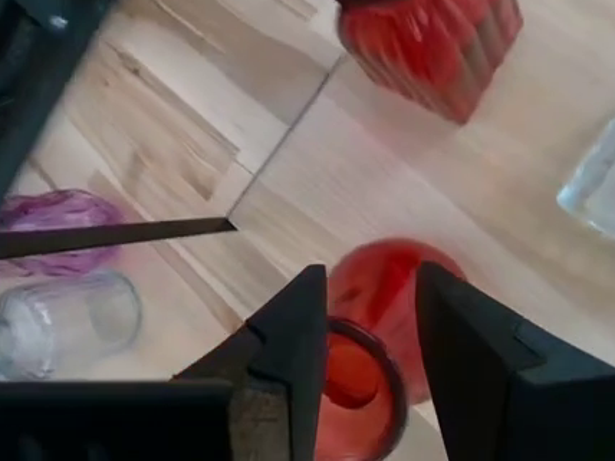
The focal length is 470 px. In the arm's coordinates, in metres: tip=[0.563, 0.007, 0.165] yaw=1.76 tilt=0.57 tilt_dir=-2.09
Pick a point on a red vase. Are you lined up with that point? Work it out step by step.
Red vase: at (430, 16)
Going straight down, the gripper lands at: (460, 243)
Offset right in the image: about 0.006 m (measured in the arm's xy plane; from this camera angle, the point appears left of the landing spot)
Offset up in the image: about 0.073 m
Image right, in the arm's axes = (cos(yaw), sin(yaw)) = (cos(1.76), sin(1.76)) = (-0.188, 0.982)
Image up, in the arm's axes = (-sin(yaw), cos(yaw)) = (-0.982, -0.188)
Move = offset right * image right + offset up * image up = 0.006 * (-0.188, 0.982) + 0.073 * (-0.982, -0.188) = (-0.073, -0.008) m
Target = tip + move = (0.563, 0.007) + (-0.073, -0.008) = (0.490, -0.001) m
Distance to move = sqrt((-0.073)^2 + (-0.008)^2) = 0.073 m
Lined up (within 0.02 m)? 0.073 >= 0.02, so no
